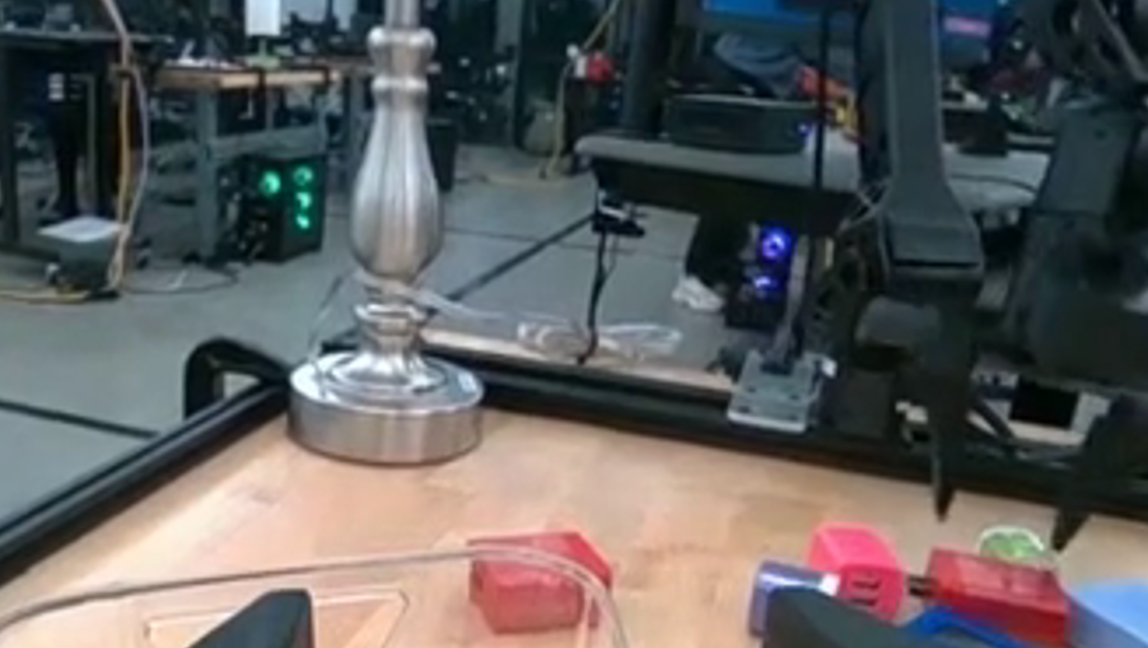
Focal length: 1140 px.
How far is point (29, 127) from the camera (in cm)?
456.0
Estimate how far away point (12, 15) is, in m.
4.202
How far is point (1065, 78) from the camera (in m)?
0.529
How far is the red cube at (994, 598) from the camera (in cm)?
47.2
